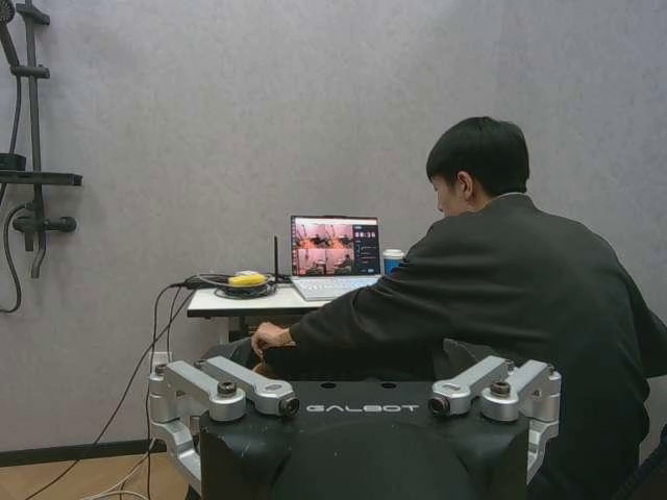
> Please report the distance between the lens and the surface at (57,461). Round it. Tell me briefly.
It's 160 cm away.
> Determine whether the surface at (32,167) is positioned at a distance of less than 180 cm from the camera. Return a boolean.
true
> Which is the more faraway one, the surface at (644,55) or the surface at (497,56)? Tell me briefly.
The surface at (497,56) is deeper.
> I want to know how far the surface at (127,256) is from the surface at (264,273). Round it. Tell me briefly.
Somewhere around 53 cm.
